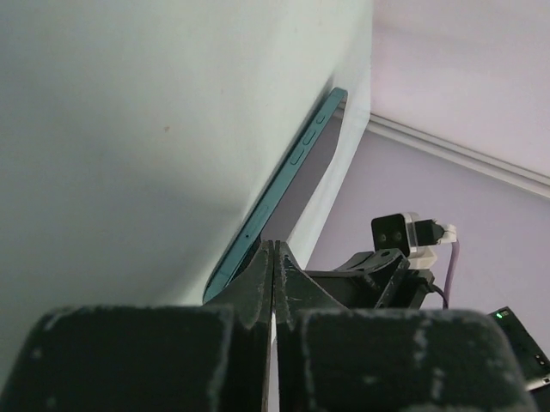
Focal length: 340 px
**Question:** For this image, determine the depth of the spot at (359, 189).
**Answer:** Estimated at 63.9 cm.

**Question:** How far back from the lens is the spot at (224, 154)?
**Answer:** It's 11.4 cm away.

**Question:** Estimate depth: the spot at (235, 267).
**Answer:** Close to 15.8 cm.

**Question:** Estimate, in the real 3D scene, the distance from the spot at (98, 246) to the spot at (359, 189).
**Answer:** Straight line: 60.2 cm.

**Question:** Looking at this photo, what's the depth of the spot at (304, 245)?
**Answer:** 47.7 cm, roughly.

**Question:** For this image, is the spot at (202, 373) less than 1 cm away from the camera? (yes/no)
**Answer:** No

